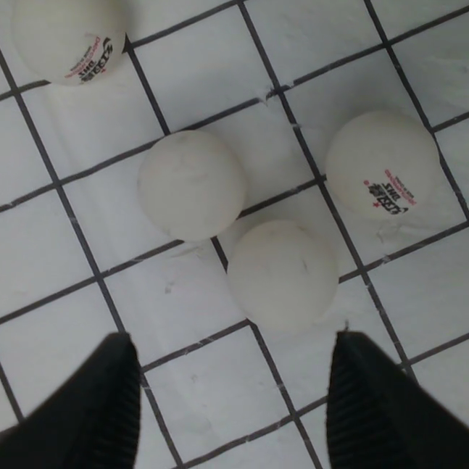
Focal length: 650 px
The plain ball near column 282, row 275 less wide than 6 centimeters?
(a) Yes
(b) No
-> a
